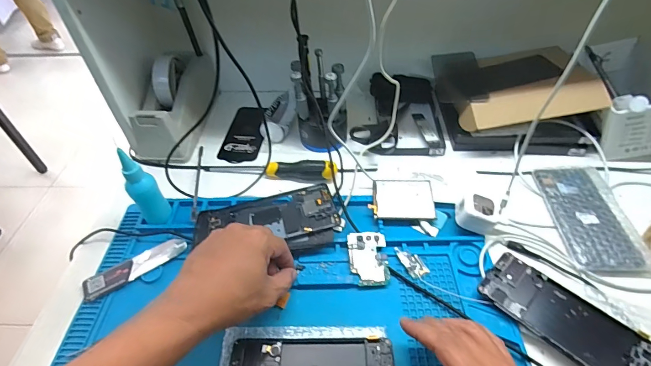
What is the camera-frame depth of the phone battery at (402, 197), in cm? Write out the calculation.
Edges: (369, 206), (434, 206)
Physical size across the view ≈ 8.9 cm
Apparent size = 434 - 369 = 65 px
Focal length ≈ 360 px
Distance = focal length · physical size / apparent size = 360 · 8.9 / 65 = 49.3 cm
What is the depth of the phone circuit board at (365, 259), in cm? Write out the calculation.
Edges: (367, 232), (367, 286)
Physical size across the view ≈ 6.5 cm
Apparent size = 286 - 232 = 54 px
Distance = focal length · physical size / apparent size = 360 · 6.5 / 54 = 43.3 cm
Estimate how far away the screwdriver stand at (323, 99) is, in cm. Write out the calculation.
Edges: (320, 49), (319, 152)
Physical size across the view ≈ 16.0 cm
Apparent size = √((320 - 319)² + (152 - 49)²) = 103 px
Distance = focal length · physical size / apparent size = 360 · 16.0 / 103 = 55.9 cm
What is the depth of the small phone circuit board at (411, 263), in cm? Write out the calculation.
Edges: (394, 247), (420, 278)
Physical size across the view ≈ 5.0 cm
Apparent size = √((420 - 394)² + (278 - 247)²) = 40 px
Distance = focal length · physical size / apparent size = 360 · 5.0 / 40 = 45.0 cm
